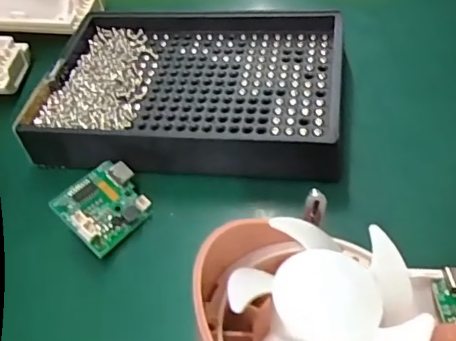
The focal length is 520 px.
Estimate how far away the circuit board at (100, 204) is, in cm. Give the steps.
Edges: (70, 229), (133, 172)
Real size: about 3.3 cm
Size in pixels = sqrt((133 - 70)^2 + (229 - 172)^2) = 85 px
Depth = focal length * real size / size in pixels = 520 * 3.3 / 85 = 20.2 cm
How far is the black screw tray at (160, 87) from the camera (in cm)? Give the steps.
Edges: (14, 121), (341, 127)
Real size: about 14.9 cm
Size in pixels = sqrt((341 - 14)^2 + (127 - 121)^2) = 327 px
Depth = focal length * real size / size in pixels = 520 * 14.9 / 327 = 23.7 cm
